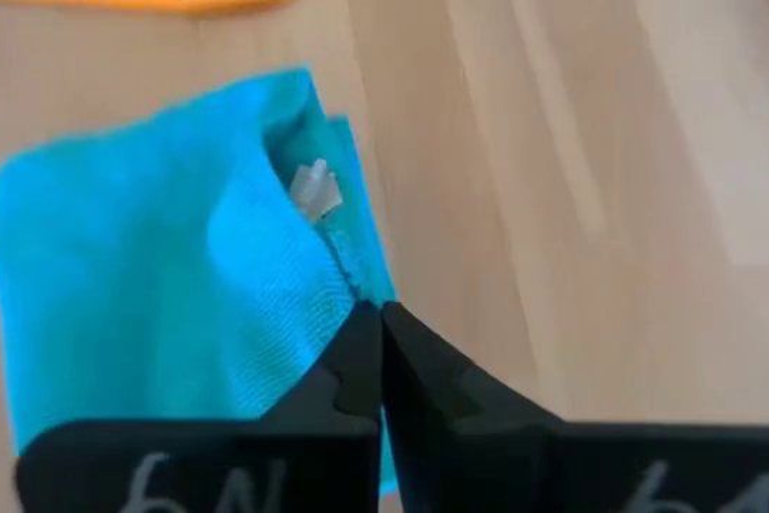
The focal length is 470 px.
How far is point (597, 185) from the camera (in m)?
0.202
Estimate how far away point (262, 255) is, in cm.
14.6
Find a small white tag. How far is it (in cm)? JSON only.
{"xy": [314, 184], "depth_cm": 14.8}
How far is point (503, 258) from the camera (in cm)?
19.2
